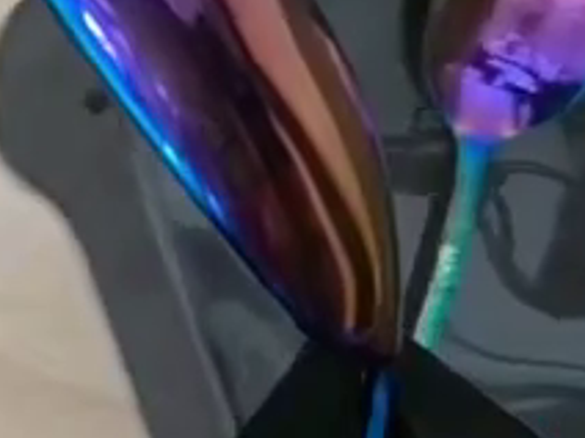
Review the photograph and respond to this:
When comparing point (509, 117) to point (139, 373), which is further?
point (139, 373)

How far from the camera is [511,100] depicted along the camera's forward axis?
198 mm

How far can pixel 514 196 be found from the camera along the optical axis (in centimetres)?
23.8

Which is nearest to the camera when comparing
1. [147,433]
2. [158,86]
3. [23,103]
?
[158,86]

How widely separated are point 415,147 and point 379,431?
15.2 centimetres

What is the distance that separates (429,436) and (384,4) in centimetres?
16.3

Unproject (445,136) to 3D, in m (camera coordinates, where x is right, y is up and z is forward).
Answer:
(0.040, 0.021, 0.232)

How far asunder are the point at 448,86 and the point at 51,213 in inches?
4.24

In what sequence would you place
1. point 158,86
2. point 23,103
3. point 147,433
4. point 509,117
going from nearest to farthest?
point 158,86
point 509,117
point 23,103
point 147,433

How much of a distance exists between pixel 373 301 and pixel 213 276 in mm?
148

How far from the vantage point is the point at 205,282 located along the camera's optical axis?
23.9 centimetres

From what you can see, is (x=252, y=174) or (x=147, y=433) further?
(x=147, y=433)

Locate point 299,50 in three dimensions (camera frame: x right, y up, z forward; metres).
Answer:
(0.001, 0.017, 0.093)

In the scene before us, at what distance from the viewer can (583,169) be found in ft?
0.776

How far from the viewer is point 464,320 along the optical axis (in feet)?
0.805

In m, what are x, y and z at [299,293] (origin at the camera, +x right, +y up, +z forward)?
(0.001, -0.008, 0.093)

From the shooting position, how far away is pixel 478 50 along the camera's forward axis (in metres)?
0.196

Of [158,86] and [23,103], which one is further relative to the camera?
[23,103]

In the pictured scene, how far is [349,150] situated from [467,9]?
0.113 m

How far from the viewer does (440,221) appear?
238mm

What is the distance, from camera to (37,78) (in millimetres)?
227

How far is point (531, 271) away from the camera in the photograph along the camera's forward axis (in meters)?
0.243

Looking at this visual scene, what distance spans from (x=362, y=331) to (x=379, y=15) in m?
0.145
